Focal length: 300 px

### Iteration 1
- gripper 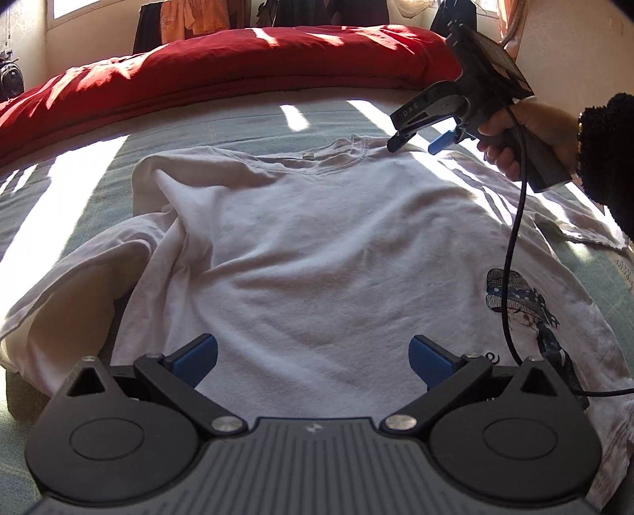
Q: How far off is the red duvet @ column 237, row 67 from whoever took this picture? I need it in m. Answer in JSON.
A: {"estimate_m": 0.527}
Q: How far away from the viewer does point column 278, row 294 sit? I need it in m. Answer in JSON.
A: {"estimate_m": 0.202}
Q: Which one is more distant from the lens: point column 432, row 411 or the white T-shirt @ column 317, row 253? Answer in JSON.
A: {"estimate": "white T-shirt @ column 317, row 253"}
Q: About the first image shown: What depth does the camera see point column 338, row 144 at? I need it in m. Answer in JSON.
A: {"estimate_m": 0.369}

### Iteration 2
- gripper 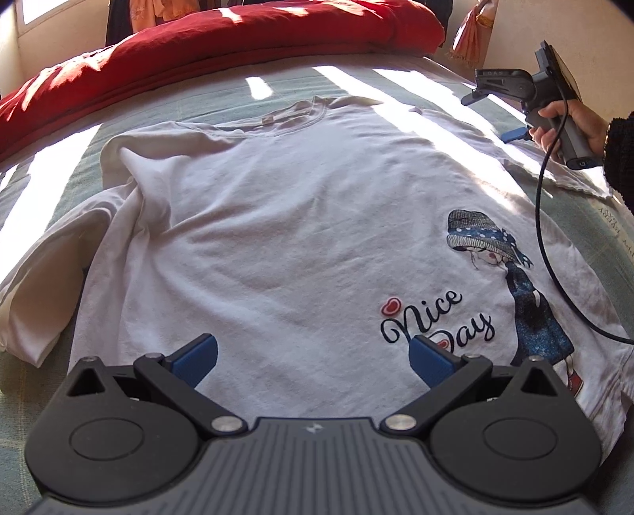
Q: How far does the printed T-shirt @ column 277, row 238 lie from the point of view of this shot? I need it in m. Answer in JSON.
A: {"estimate_m": 0.209}
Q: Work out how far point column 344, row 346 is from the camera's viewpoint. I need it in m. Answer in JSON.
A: {"estimate_m": 0.164}
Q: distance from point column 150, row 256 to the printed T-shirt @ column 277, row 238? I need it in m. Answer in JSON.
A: {"estimate_m": 0.097}
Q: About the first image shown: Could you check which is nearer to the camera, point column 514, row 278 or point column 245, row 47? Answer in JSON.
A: {"estimate": "point column 514, row 278"}

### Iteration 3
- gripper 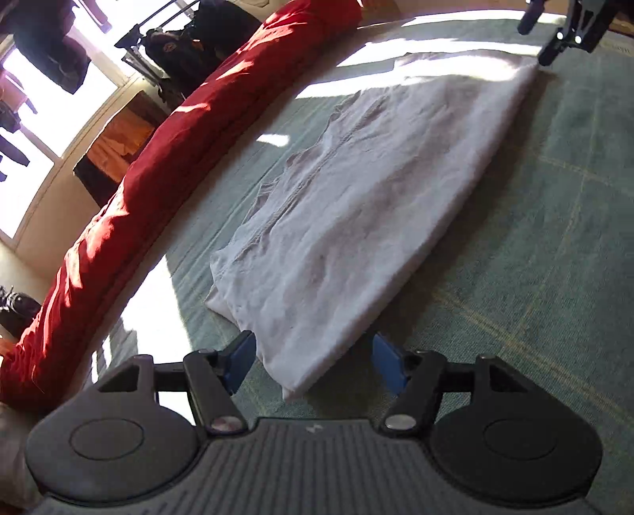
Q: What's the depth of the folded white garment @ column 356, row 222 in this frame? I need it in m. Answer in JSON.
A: {"estimate_m": 0.272}
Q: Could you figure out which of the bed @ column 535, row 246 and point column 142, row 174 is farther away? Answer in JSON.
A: {"estimate": "point column 142, row 174"}
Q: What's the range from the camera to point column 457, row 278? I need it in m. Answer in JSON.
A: {"estimate_m": 0.186}
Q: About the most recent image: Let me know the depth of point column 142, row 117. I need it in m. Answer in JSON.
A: {"estimate_m": 1.326}
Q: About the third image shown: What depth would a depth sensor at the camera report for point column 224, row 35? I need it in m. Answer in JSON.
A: {"estimate_m": 1.549}
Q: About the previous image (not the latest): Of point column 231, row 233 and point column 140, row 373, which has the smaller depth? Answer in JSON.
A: {"estimate": "point column 140, row 373"}
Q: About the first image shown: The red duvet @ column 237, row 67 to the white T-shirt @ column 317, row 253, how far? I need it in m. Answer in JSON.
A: {"estimate_m": 0.550}
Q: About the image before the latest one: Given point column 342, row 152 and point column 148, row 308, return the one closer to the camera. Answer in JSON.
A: {"estimate": "point column 148, row 308"}
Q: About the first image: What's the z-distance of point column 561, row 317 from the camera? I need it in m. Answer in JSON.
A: {"estimate_m": 0.201}
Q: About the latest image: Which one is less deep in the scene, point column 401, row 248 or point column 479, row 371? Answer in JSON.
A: {"estimate": "point column 479, row 371"}
